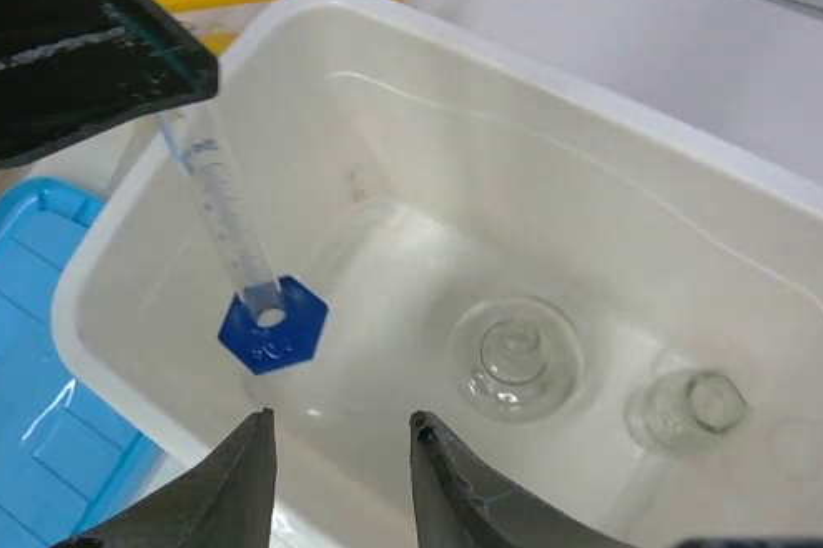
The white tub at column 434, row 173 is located 296 mm from the end effector's fingertips.
